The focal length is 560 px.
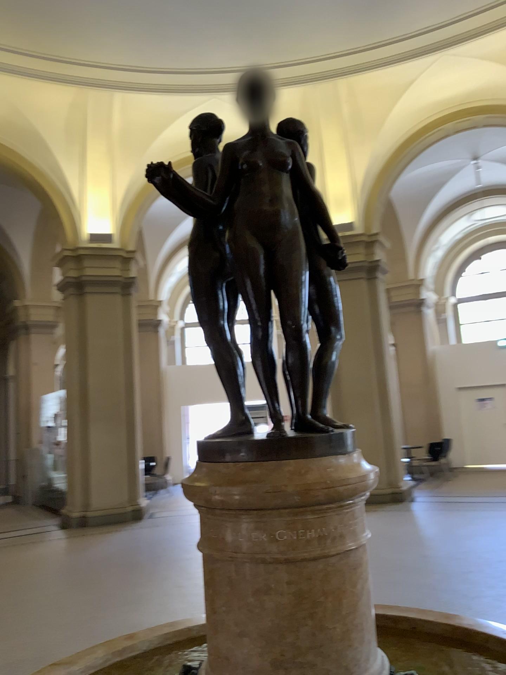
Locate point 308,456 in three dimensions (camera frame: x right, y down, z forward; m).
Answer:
(0.13, 0.29, 1.37)

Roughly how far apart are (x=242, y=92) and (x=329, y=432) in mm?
907

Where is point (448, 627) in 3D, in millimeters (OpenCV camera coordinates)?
(715, 1076, 2078)

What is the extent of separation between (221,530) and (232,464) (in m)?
0.17

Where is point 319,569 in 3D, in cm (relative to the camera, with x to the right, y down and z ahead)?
(15, 55, 133)

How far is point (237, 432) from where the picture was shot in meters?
1.50

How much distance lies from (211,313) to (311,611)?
805 millimetres

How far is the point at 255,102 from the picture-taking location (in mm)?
1479

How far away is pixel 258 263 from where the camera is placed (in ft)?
4.72

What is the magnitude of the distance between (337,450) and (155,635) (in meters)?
1.33

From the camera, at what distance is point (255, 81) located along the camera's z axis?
58.7 inches

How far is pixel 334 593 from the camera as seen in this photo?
52.5 inches

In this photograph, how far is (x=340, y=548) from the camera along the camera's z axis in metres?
1.36

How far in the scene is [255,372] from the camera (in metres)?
1.48

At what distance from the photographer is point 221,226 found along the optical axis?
1.58 metres

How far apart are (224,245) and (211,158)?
26 centimetres

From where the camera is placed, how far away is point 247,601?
1332mm
